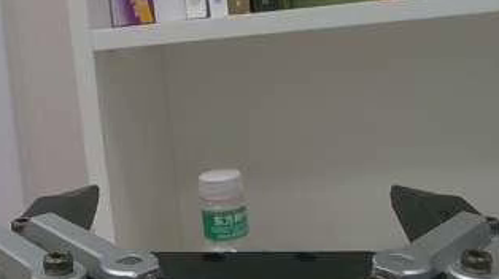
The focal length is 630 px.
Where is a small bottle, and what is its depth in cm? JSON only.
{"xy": [220, 187], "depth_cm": 55.3}
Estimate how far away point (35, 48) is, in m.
0.818
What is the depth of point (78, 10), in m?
0.541
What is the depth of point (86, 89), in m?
0.546
